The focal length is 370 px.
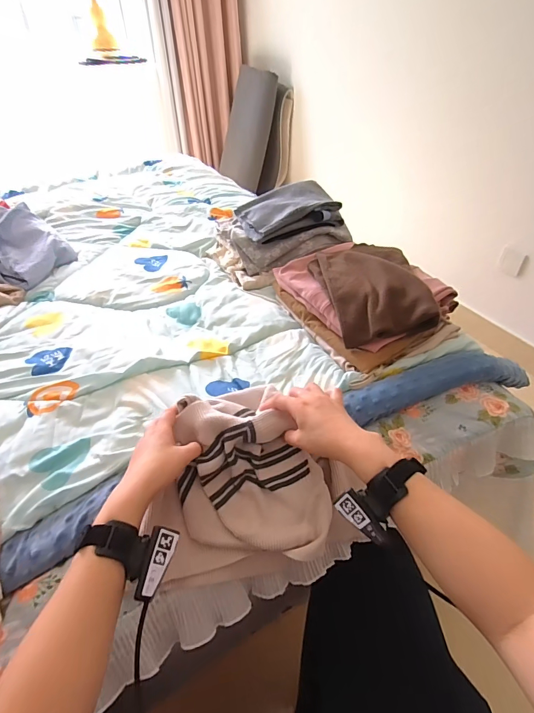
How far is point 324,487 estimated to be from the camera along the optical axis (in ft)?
1.699

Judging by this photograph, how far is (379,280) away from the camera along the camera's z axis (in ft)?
2.302

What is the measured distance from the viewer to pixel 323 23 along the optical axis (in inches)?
70.73

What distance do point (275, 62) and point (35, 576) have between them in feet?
8.436

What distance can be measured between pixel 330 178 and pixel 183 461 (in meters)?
2.174

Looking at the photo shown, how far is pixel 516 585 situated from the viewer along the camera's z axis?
32.8cm

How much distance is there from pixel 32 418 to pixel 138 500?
306 mm

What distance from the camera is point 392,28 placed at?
155.0 cm

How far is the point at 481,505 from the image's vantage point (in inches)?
26.87

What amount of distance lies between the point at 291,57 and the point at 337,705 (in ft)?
8.511

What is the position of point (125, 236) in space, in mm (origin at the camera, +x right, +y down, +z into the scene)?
(-439, -373, 1162)

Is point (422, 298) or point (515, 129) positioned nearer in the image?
point (422, 298)

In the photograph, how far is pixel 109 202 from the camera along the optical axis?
51.01 inches

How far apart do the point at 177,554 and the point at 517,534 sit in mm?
600

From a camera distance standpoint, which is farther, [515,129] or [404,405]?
[515,129]

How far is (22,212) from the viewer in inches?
40.37

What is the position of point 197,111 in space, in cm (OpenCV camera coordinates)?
(-44.8, -158.2, 242.3)

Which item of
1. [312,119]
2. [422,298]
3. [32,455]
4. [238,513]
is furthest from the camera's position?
[312,119]

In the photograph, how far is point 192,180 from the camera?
1.395 metres

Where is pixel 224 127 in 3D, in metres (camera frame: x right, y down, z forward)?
(-0.291, -1.550, 2.533)

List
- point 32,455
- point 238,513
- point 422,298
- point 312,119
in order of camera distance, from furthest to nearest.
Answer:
point 312,119 > point 422,298 > point 32,455 > point 238,513

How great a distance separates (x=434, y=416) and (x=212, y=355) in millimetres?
404

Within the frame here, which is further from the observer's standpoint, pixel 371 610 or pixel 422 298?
pixel 422 298
